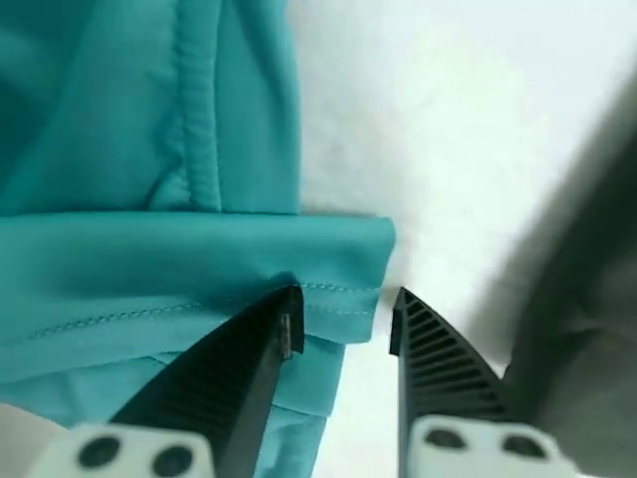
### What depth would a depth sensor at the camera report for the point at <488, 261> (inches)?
4.5

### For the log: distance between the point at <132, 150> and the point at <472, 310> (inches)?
3.7

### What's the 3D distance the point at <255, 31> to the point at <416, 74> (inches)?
1.3

